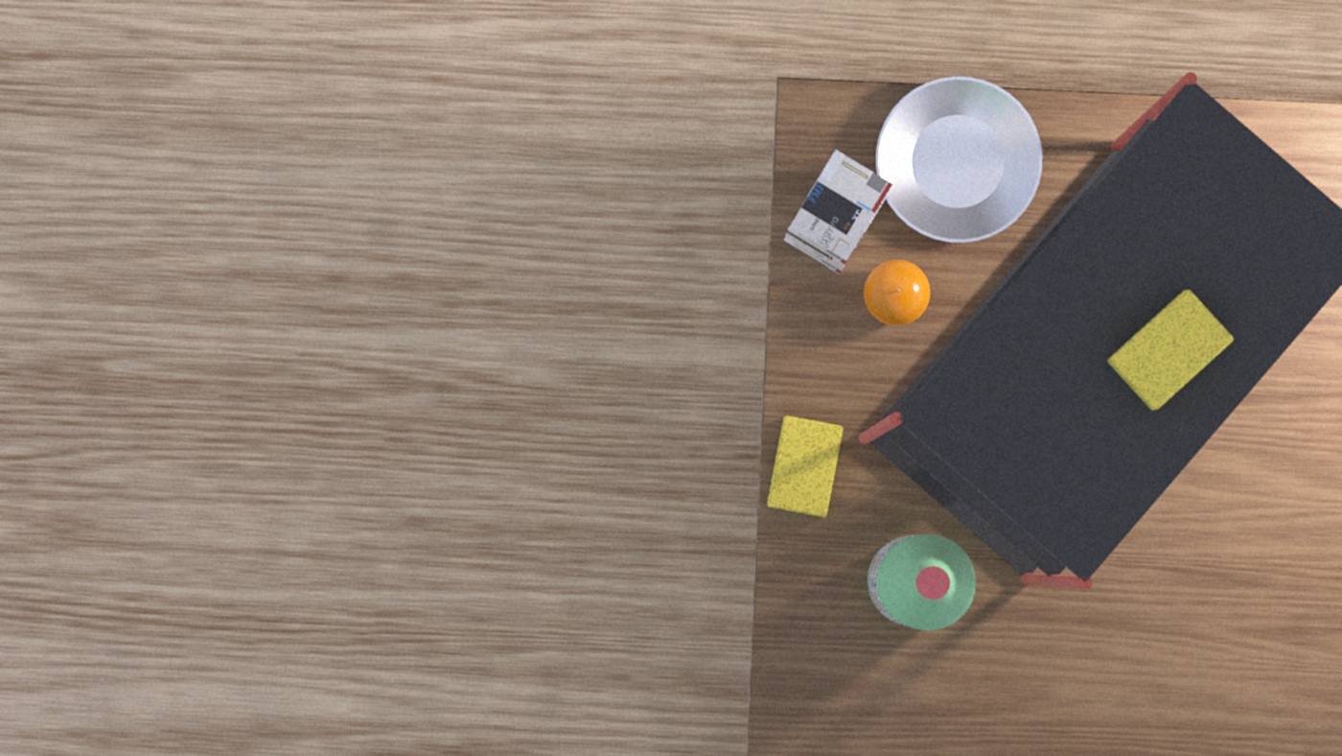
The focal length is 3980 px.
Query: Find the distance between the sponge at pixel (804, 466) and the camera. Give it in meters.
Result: 3.86 m
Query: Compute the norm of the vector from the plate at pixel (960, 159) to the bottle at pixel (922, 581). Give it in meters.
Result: 0.52 m
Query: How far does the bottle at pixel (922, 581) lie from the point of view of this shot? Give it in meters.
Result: 3.57 m
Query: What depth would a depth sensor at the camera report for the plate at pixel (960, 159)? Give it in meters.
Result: 3.90 m
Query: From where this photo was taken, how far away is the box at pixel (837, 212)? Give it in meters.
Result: 3.73 m
